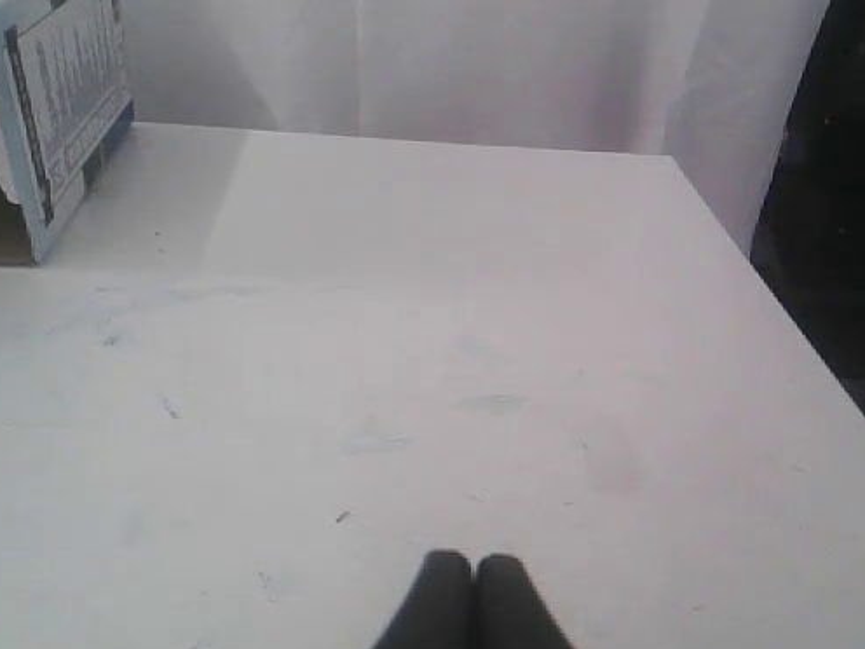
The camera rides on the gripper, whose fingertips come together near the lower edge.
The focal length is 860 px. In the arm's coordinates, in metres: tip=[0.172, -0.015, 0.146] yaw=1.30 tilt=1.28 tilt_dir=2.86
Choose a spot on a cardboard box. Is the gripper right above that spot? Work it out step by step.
Cardboard box: pixel (25, 95)
Going straight down, the gripper lands: below the picture
Error right in the picture ≈ -0.230 m
Error up in the picture ≈ 0.375 m
Picture right, in the arm's axes = (cos(yaw), sin(yaw)) = (cos(1.30), sin(1.30)) = (0.267, 0.964)
Picture up, in the arm's axes = (-sin(yaw), cos(yaw)) = (-0.964, 0.267)
Move = error right · picture right + error up · picture up = -0.230 · (0.267, 0.964) + 0.375 · (-0.964, 0.267) = (-0.423, -0.122) m
New position = tip + move = (0.172, -0.015) + (-0.423, -0.122) = (-0.251, -0.137) m
Length of the move = √((-0.423)² + (-0.122)²) = 0.440 m
Lined up (within 0.02 m)? 0.440 ≥ 0.02, so no
